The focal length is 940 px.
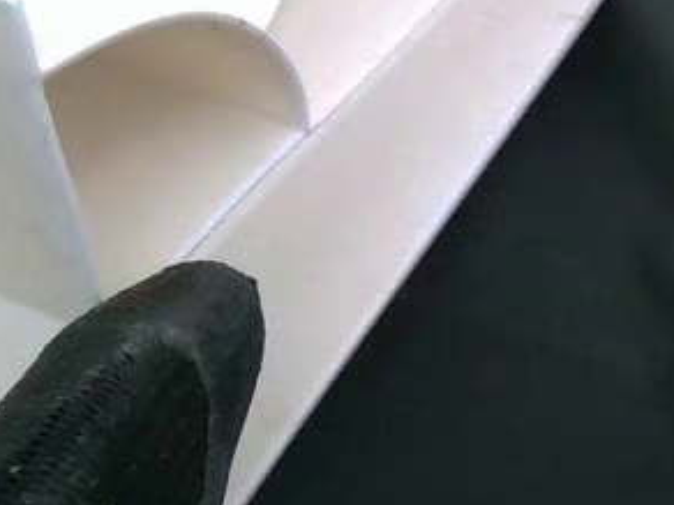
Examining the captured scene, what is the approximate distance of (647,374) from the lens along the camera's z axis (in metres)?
0.21

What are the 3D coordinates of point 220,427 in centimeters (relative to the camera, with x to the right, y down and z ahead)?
(-1.0, 1.6, 9.2)

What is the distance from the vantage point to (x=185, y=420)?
3.29 inches

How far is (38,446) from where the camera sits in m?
0.07

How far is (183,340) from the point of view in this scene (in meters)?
0.08

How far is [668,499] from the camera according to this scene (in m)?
0.19

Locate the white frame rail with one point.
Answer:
[492, 63]

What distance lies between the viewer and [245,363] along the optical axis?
9.8cm

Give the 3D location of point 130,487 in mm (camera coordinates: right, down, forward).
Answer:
(-15, 17, 75)

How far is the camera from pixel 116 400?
7.5 cm

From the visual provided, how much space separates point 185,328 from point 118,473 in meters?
0.02

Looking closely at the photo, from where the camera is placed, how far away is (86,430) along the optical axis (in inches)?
2.84
